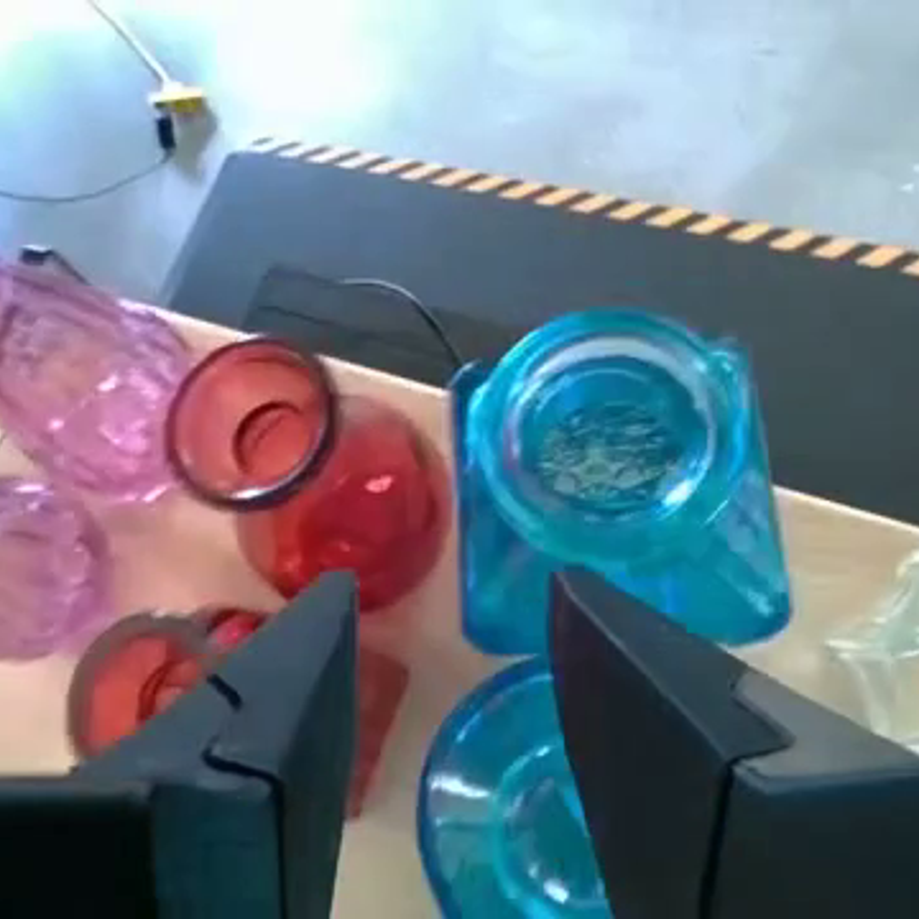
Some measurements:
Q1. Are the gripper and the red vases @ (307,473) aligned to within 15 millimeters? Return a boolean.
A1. false

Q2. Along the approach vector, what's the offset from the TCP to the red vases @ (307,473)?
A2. In the gripper's forward direction, the gap from the tips to the red vases @ (307,473) measures 7 centimeters.

